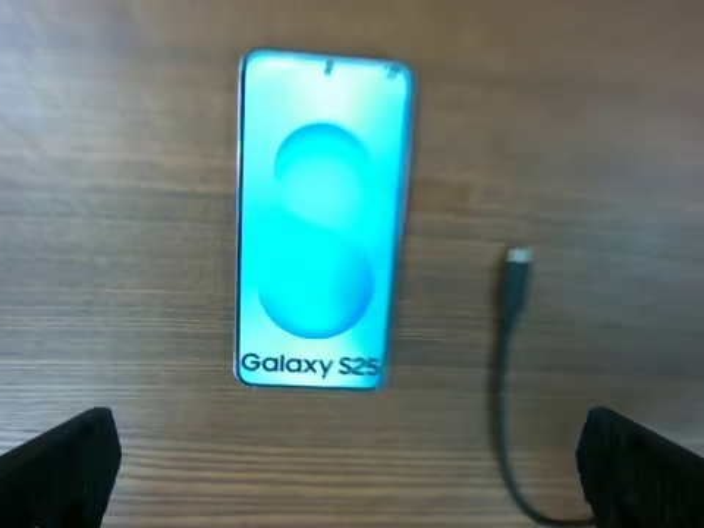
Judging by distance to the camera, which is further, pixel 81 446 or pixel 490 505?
pixel 490 505

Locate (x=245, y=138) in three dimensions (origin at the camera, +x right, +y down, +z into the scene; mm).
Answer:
(-44, -52, 196)

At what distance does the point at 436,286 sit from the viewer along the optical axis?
0.740ft

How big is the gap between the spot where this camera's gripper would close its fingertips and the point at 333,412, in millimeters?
147

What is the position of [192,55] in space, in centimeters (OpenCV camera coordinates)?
(-6.5, -8.5, 19.3)

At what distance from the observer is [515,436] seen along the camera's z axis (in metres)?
0.250

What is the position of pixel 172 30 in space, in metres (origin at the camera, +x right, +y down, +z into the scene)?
(-0.072, -0.094, 0.190)

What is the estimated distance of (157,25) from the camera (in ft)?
0.621

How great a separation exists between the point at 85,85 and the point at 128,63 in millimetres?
20

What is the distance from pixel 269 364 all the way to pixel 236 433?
44 millimetres

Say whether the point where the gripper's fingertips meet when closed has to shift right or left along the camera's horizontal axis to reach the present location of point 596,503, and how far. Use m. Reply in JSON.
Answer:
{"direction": "right", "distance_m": 0.048}

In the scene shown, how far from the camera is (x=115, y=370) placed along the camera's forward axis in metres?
0.220

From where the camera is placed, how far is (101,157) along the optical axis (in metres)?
0.199

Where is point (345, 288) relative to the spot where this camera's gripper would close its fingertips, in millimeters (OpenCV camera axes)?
(-2, -23, 117)

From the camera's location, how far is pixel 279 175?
7.85 inches

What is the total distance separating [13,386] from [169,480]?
8.5 cm

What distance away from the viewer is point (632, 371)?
0.247 m

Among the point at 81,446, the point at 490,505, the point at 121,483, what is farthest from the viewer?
the point at 490,505

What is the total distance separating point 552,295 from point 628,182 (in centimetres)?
6.4

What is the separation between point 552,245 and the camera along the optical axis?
22.7cm

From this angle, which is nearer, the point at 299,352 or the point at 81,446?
the point at 81,446

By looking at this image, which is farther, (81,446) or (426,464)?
(426,464)

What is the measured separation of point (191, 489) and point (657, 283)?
25.7cm

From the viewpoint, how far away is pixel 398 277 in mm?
223

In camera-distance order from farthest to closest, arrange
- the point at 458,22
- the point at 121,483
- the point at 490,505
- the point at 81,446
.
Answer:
1. the point at 490,505
2. the point at 121,483
3. the point at 458,22
4. the point at 81,446

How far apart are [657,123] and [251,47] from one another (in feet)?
0.609

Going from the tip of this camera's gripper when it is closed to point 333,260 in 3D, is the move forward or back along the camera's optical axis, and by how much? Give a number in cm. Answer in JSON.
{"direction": "forward", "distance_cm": 11.4}
